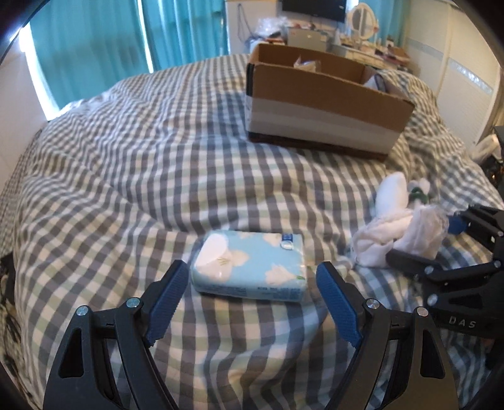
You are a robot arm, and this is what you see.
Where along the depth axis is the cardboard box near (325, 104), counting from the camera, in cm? about 17.7cm
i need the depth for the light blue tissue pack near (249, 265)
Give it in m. about 0.120m
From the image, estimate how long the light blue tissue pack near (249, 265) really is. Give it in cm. about 7.5cm
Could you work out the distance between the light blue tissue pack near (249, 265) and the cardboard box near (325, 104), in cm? about 18.1cm
